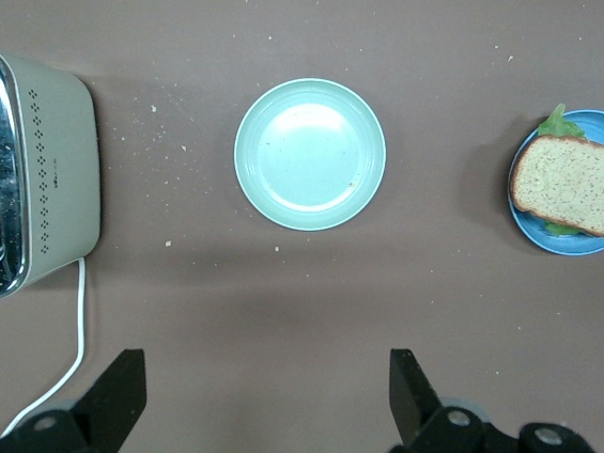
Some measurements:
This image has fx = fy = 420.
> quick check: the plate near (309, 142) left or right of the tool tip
Right.
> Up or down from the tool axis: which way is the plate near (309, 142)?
Up.
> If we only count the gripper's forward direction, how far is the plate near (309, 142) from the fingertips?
15.8 in.
